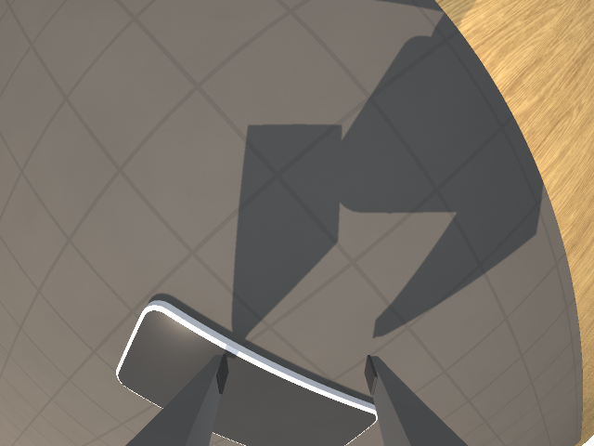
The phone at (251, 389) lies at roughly 0.139 meters from the camera.
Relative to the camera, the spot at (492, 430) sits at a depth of 0.181 meters.
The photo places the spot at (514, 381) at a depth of 0.165 meters.
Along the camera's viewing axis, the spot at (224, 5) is 0.102 meters out.
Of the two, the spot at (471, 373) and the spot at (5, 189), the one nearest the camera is the spot at (5, 189).
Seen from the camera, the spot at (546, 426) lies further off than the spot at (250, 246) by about 0.070 meters.
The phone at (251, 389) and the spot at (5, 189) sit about 0.186 meters from each other.
